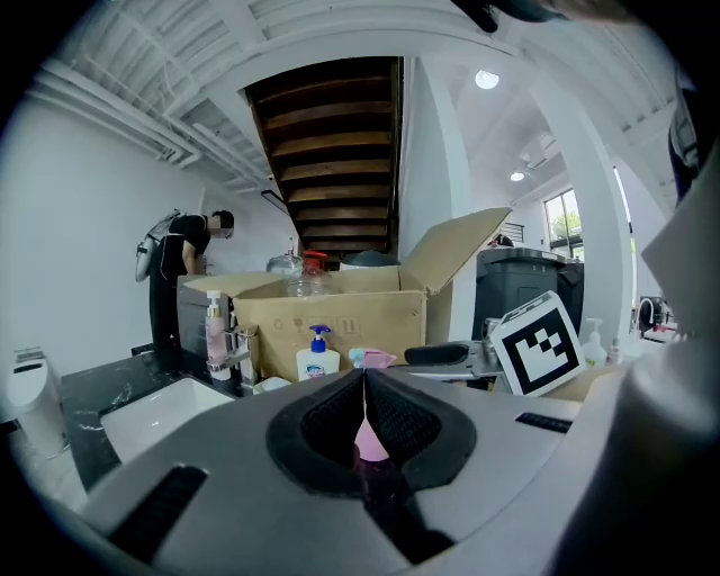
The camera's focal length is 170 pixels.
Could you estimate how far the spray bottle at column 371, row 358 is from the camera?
Around 22 cm.
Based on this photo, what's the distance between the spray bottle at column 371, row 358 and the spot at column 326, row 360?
Around 14 cm.
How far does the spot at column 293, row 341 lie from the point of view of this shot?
Around 39 cm.
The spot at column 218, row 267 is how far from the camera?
Around 217 cm.
